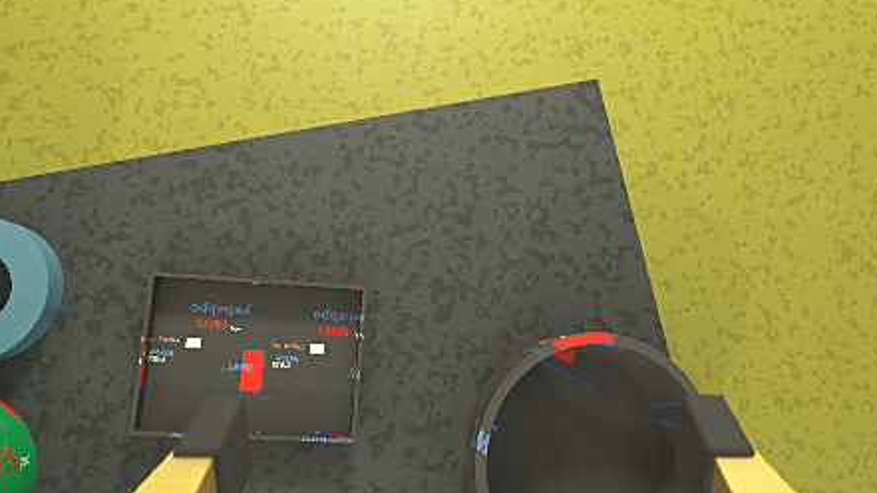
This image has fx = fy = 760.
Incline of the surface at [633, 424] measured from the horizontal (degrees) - 0°
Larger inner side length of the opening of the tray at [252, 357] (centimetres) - 9 cm
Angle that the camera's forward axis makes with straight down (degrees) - 10°
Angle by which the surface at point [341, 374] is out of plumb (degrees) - 90°
